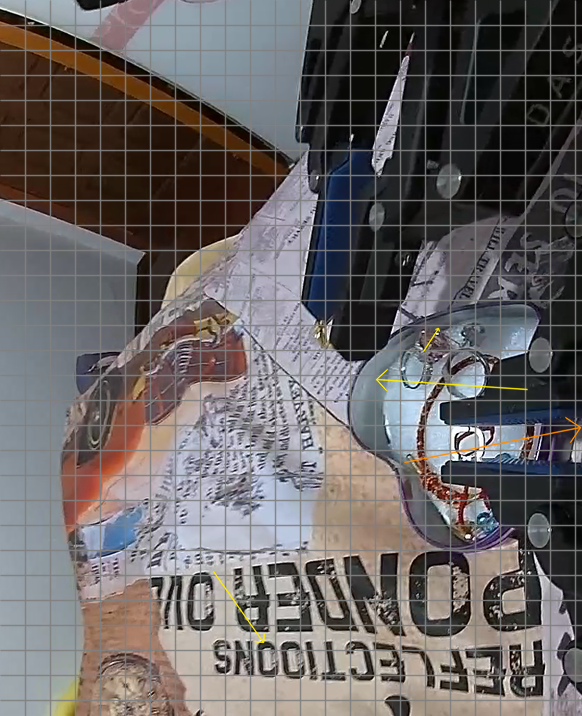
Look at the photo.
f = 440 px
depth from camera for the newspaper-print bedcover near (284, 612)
Around 0.22 m.

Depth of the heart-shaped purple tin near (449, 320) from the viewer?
Around 0.18 m.

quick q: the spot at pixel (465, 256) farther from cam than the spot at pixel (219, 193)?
No.

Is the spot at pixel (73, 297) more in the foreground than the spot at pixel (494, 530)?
No.

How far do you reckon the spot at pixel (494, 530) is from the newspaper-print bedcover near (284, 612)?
Around 0.14 m.

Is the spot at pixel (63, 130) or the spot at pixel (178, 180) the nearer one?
The spot at pixel (63, 130).

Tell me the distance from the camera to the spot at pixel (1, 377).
Around 1.31 m.

